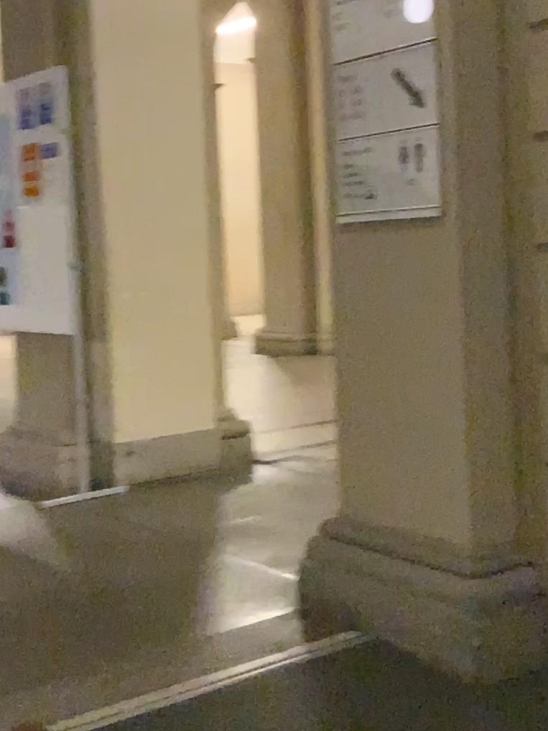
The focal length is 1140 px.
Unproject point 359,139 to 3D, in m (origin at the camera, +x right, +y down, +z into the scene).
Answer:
(0.23, -0.62, 3.08)

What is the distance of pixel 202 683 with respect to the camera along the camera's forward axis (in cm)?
290

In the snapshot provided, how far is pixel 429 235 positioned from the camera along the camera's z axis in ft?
10.2

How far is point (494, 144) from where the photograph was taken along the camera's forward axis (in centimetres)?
293

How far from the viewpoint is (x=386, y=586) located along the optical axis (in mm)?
3154

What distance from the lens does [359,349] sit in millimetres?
3177

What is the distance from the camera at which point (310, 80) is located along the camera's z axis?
3464mm

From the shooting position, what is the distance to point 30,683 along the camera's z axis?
2969mm

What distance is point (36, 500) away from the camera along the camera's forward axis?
503 centimetres

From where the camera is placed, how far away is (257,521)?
4552mm
